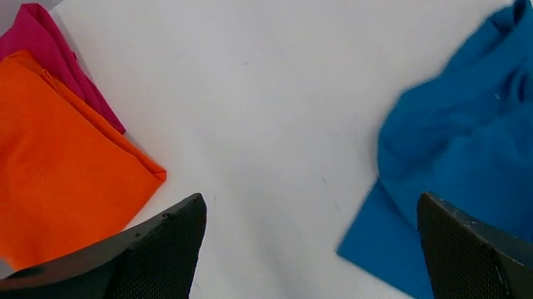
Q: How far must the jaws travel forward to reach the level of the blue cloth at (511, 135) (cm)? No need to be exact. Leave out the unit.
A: 15
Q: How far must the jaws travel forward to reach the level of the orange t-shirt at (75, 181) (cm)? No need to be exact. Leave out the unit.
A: 14
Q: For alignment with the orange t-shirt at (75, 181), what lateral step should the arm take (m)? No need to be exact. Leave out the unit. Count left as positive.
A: 0.24
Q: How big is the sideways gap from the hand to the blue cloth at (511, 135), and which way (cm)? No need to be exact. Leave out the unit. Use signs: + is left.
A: -18
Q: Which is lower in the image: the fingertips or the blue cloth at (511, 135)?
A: the fingertips
